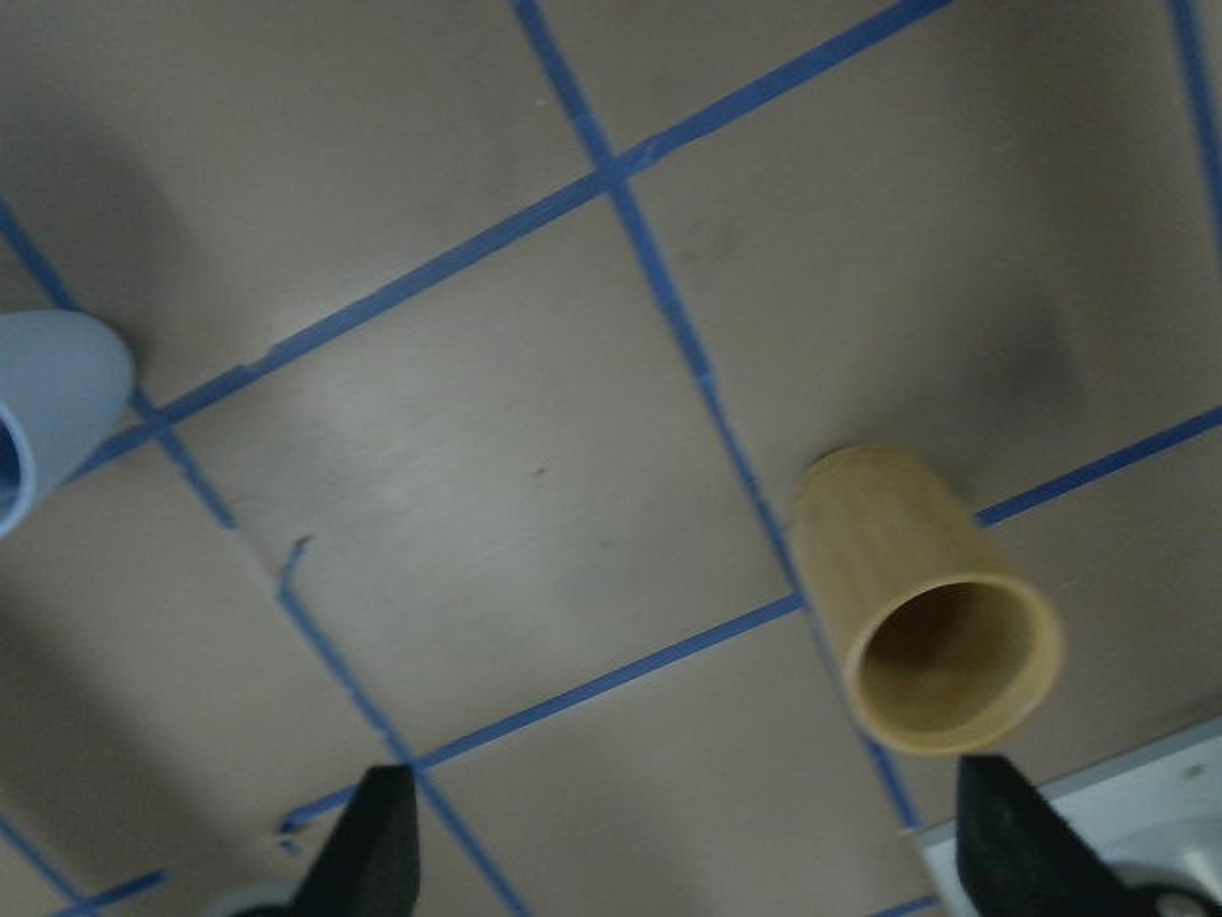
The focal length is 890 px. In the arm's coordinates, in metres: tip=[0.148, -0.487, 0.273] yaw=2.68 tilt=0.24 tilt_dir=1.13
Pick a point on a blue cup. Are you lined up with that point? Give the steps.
Blue cup: at (65, 367)
Going straight down, the gripper lands at: (635, 377)
Offset right in the image ≈ -0.234 m
Offset up in the image ≈ 0.026 m
Image right, in the arm's axes = (cos(yaw), sin(yaw)) = (cos(2.68), sin(2.68)) = (-0.895, 0.445)
Image up, in the arm's axes = (-sin(yaw), cos(yaw)) = (-0.445, -0.895)
Move = offset right · image right + offset up · image up = -0.234 · (-0.895, 0.445) + 0.026 · (-0.445, -0.895) = (0.198, -0.127) m
Target = tip + move = (0.148, -0.487) + (0.198, -0.127) = (0.346, -0.614) m
Distance to move = √(0.198² + (-0.127)²) = 0.235 m
Lined up (within 0.02 m)? 0.235 ≥ 0.02, so no
